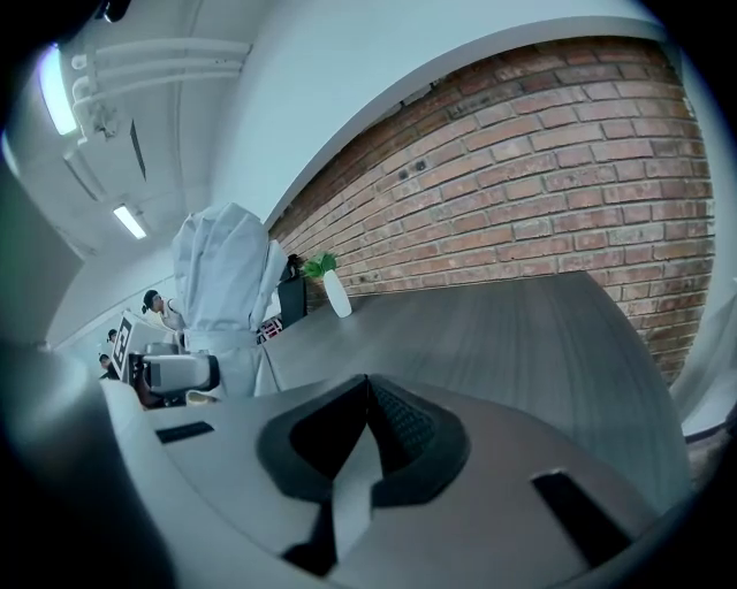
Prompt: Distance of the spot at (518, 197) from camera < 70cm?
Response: Yep.

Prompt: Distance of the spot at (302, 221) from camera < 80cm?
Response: Nope.

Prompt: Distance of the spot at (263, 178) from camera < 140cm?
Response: Yep.

